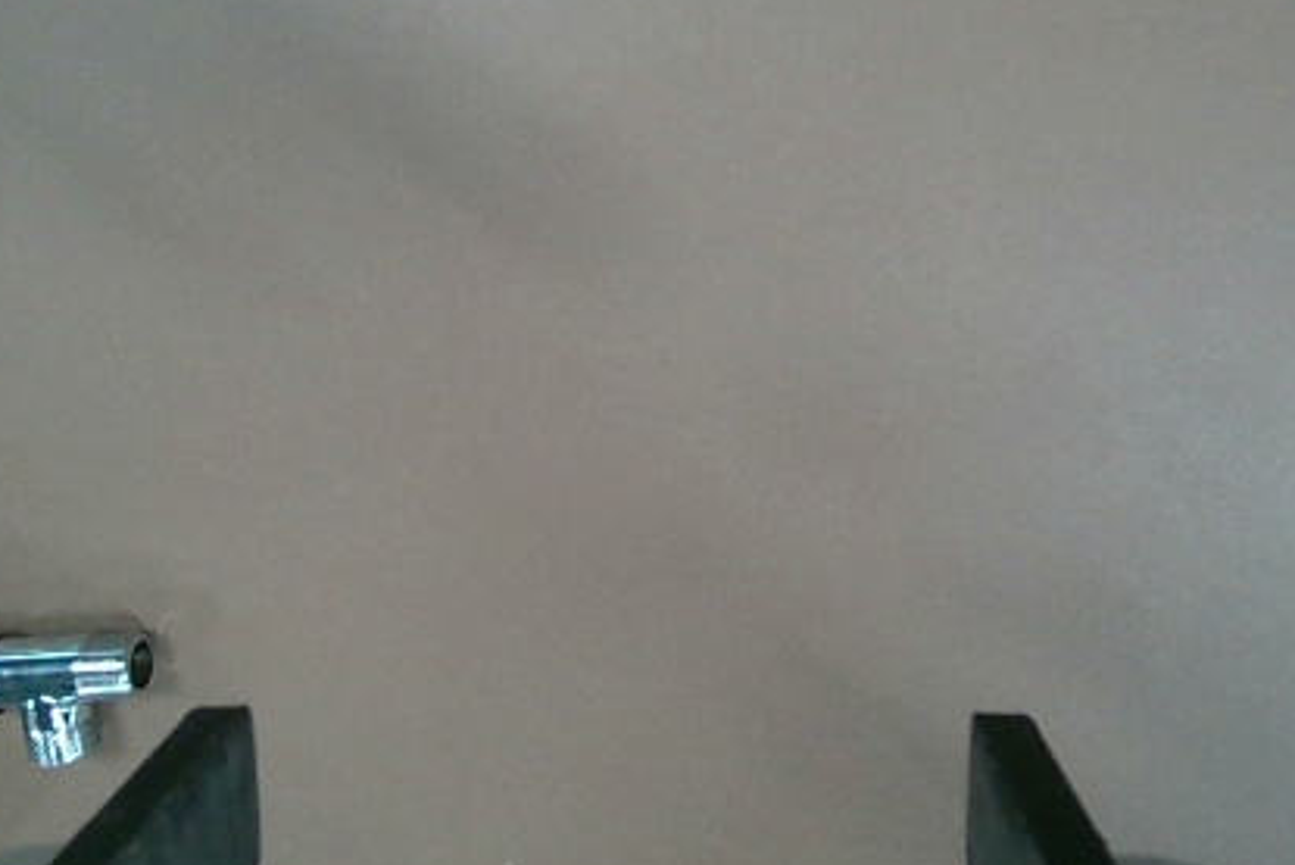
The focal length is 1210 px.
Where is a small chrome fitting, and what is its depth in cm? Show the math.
Location: (48, 682)
Edge pixels: (43, 638), (43, 766)
Apparent size = 766 - 638 = 128 px
Physical size ≈ 3.9 cm
Depth = focal length × physical size / apparent size = 1210 × 3.9 / 128 = 36.9 cm
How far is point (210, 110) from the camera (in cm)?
34.2
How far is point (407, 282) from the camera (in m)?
0.346
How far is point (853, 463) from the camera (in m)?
0.347
